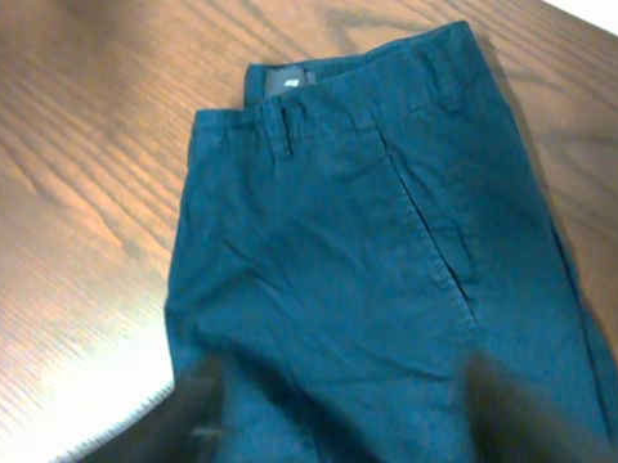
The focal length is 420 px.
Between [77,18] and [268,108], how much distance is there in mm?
195

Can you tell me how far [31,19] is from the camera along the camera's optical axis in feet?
1.244

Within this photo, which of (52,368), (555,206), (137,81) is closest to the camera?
(555,206)

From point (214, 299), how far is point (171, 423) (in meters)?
0.246

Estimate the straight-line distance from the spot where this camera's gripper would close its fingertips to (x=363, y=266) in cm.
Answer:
20.8

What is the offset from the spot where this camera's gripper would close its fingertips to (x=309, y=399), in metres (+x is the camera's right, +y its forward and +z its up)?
(-0.006, 0.194, -0.081)

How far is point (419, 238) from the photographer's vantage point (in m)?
0.300

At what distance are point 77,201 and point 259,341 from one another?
185 mm

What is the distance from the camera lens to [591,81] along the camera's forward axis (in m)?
0.312

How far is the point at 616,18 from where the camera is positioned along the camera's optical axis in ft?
1.001

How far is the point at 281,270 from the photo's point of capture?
30.6cm

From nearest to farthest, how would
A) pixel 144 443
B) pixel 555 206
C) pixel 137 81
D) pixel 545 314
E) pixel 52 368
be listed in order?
pixel 144 443
pixel 545 314
pixel 555 206
pixel 52 368
pixel 137 81

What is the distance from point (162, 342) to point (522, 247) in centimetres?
27.2

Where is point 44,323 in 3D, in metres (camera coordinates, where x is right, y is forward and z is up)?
(-0.200, 0.331, -0.070)

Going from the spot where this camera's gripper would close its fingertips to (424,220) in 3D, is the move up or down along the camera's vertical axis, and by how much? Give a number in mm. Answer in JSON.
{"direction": "up", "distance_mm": 42}

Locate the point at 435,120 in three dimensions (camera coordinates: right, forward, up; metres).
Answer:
(0.097, 0.312, 0.085)

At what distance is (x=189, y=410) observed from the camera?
7.6 cm

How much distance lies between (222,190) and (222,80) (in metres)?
0.097

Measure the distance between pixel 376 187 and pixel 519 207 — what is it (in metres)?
0.106

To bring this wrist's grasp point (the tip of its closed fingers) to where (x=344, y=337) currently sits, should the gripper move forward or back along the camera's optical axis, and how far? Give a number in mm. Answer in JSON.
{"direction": "forward", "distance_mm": 198}

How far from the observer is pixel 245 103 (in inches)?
13.36

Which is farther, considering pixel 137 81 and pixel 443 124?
pixel 137 81

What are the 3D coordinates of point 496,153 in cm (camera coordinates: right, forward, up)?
(14.1, 30.2, 5.8)

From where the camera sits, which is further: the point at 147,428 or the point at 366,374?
the point at 366,374

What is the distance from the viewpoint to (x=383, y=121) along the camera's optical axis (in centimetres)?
31.8

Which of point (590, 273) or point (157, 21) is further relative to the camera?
point (157, 21)

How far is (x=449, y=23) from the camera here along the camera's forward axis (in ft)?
1.059
